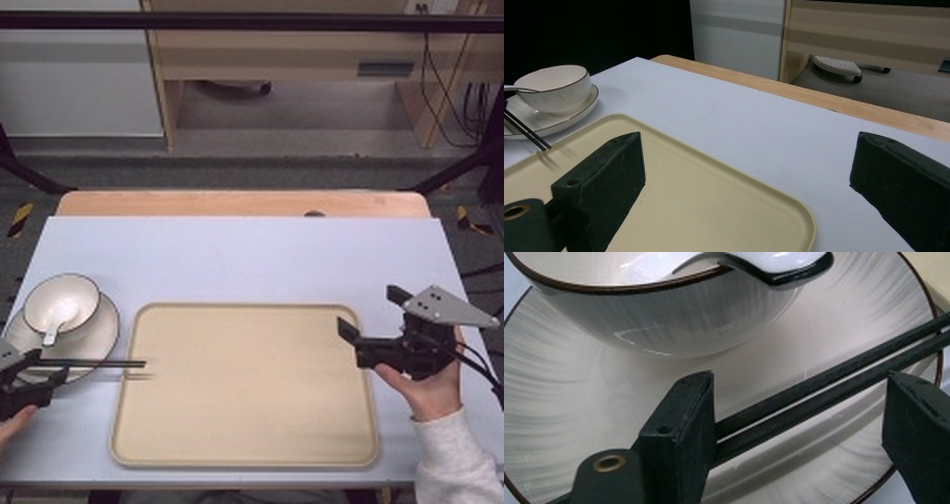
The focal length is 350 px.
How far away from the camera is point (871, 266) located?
0.532ft

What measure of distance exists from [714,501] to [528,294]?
128 mm

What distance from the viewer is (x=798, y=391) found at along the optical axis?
0.362 feet

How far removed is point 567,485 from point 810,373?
10.4 cm

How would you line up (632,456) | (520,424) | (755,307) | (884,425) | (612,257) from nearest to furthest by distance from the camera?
(632,456) → (884,425) → (755,307) → (520,424) → (612,257)

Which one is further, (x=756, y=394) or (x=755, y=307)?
(x=756, y=394)

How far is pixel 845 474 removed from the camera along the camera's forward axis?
11.4 centimetres

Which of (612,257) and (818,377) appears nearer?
(818,377)

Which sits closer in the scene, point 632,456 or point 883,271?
point 632,456

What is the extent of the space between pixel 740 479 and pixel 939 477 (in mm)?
79

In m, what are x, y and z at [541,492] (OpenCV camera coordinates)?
(-0.061, 0.038, 0.124)

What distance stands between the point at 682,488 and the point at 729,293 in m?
0.06

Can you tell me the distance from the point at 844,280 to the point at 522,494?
161mm

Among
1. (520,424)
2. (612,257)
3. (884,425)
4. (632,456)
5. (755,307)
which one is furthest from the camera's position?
(612,257)

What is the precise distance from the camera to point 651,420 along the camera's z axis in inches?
2.98

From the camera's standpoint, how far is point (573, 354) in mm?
175

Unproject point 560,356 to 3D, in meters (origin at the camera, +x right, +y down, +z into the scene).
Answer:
(-0.077, -0.010, 0.173)

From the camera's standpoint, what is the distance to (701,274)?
97 millimetres

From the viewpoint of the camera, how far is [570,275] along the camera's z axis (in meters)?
0.14

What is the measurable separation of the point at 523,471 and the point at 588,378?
0.05 metres

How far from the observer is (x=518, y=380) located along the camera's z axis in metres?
0.15

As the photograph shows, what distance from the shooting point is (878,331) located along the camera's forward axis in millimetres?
153

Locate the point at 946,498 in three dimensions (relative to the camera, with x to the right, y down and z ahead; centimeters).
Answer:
(4.4, 2.4, 6.6)
